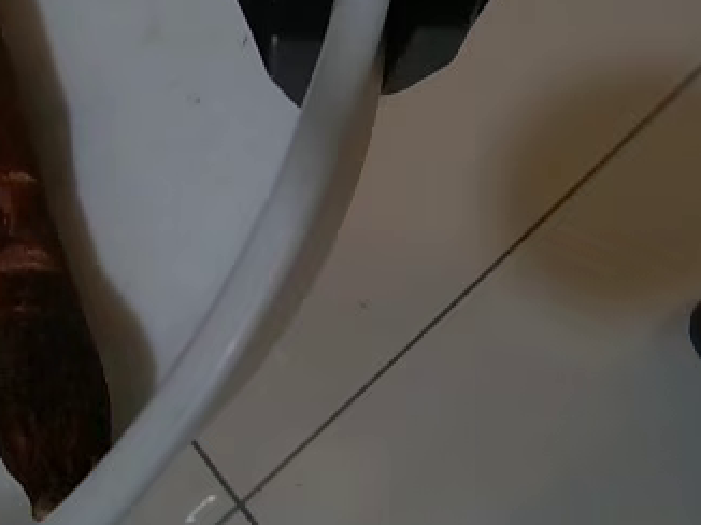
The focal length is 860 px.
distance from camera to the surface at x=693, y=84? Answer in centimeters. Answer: I'd say 66.8 cm.
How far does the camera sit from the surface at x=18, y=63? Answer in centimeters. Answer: 14.9 cm, roughly.
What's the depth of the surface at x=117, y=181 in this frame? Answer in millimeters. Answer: The camera is 137 mm from the surface at x=117, y=181.
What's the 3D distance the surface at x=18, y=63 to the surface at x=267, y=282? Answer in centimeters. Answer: Roughly 10.2 cm.
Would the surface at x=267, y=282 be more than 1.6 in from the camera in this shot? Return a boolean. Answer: true
